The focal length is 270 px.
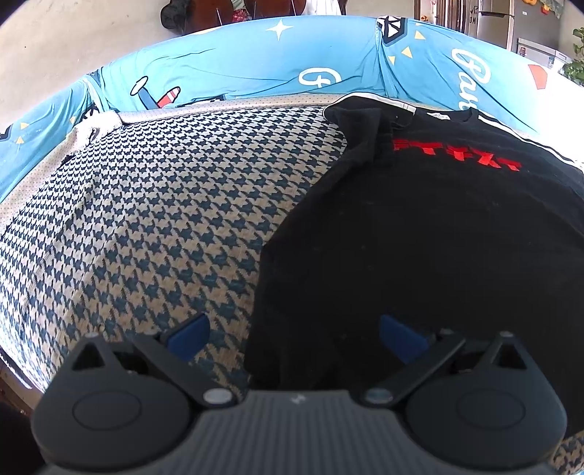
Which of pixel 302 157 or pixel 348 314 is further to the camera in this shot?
pixel 302 157

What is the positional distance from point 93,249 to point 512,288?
16.04 inches

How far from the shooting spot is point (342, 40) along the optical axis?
1.220ft

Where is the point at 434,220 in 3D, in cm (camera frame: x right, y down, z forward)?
(12.5, -2.9, 22.5)

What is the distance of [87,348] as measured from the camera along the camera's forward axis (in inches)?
2.57

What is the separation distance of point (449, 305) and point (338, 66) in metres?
0.44

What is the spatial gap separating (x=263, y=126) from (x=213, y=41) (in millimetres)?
265

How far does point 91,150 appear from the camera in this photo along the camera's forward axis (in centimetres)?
42.1

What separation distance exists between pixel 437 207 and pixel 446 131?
18.2cm

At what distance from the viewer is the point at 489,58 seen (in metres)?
0.31

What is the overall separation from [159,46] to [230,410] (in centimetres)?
68.9

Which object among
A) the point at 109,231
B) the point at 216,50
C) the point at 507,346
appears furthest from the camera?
the point at 216,50

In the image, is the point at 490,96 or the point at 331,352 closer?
the point at 331,352

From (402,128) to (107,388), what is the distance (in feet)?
1.29

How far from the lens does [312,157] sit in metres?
0.31

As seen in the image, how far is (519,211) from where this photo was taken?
0.741 feet

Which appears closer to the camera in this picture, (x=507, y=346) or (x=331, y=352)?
(x=507, y=346)

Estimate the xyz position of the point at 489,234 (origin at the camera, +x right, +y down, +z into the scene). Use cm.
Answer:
(18.0, -1.6, 21.0)

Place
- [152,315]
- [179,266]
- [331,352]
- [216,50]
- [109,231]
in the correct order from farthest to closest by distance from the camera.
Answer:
1. [216,50]
2. [109,231]
3. [179,266]
4. [152,315]
5. [331,352]

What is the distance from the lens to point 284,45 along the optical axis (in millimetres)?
395

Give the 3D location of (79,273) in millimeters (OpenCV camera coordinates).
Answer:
(-228, 23, 216)

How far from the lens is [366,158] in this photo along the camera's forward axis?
258 mm

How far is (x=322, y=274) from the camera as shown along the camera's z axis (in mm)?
196
